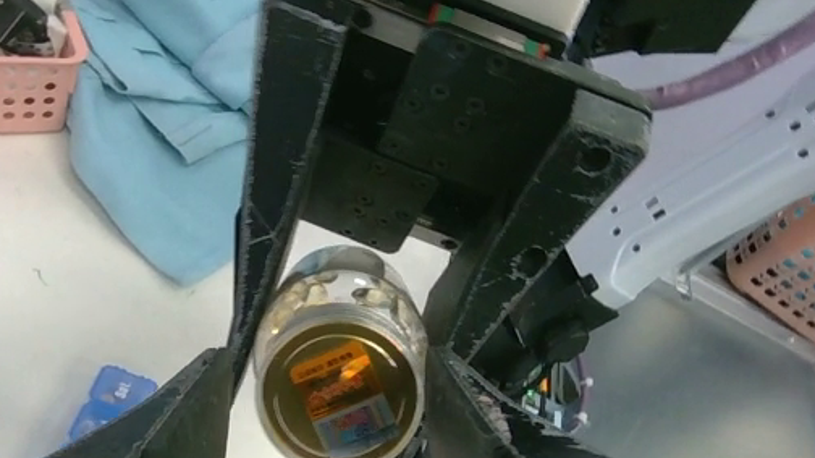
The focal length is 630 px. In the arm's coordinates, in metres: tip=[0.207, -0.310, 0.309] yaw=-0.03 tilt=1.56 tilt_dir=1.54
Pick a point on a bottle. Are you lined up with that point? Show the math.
Bottle: pixel (342, 343)
Spot straight below the gripper: (324, 355)
Offset right in the picture ≈ 0.003 m
Offset up in the picture ≈ 0.001 m
Picture right, in the arm's axes = (cos(yaw), sin(yaw)) = (cos(-0.03), sin(-0.03)) = (1.000, -0.030)
Picture up, in the arm's axes = (-sin(yaw), cos(yaw)) = (0.030, 1.000)
Move = offset right × picture right + offset up × picture up = 0.003 × (1.000, -0.030) + 0.001 × (0.030, 1.000) = (0.003, 0.001) m
Goal = tip + move = (0.207, -0.310) + (0.003, 0.001) = (0.210, -0.309) m
Length of the move = √(0.003² + 0.001²) = 0.003 m
Lined up (within 0.02 m)? 0.003 < 0.02, so yes
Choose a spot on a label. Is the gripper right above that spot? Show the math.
Label: pixel (337, 381)
Spot straight below the gripper: (324, 355)
Offset right in the picture ≈ 0.004 m
Offset up in the picture ≈ -0.005 m
Picture right, in the arm's axes = (cos(yaw), sin(yaw)) = (cos(-0.03), sin(-0.03)) = (1.000, -0.030)
Picture up, in the arm's axes = (-sin(yaw), cos(yaw)) = (0.030, 1.000)
Move = offset right × picture right + offset up × picture up = 0.004 × (1.000, -0.030) + (-0.005) × (0.030, 1.000) = (0.004, -0.005) m
Goal = tip + move = (0.207, -0.310) + (0.004, -0.005) = (0.211, -0.315) m
Length of the move = √(0.004² + (-0.005)²) = 0.006 m
Lined up (within 0.02 m)? 0.006 < 0.02, so yes
